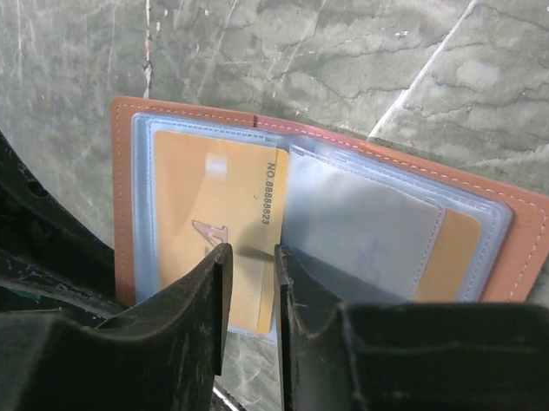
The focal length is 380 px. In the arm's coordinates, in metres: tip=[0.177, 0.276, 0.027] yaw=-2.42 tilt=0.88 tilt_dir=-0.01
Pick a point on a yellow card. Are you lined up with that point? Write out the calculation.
Yellow card: pixel (221, 177)
Where the gripper would land if lowered straight down: (252, 253)
Error right in the image ~ -0.010 m
Error up in the image ~ 0.030 m
Image right, in the arm's axes = (cos(yaw), sin(yaw)) = (cos(-2.42), sin(-2.42)) = (-0.751, -0.661)
Image up, in the arm's axes = (-sin(yaw), cos(yaw)) = (0.661, -0.751)
Move = error right * image right + error up * image up = -0.010 * (-0.751, -0.661) + 0.030 * (0.661, -0.751) = (0.027, -0.016) m
Target = tip + move = (0.177, 0.276) + (0.027, -0.016) = (0.204, 0.260) m
Length of the move = sqrt(0.027**2 + (-0.016)**2) = 0.031 m
Lined up (within 0.02 m)? 0.031 >= 0.02, so no
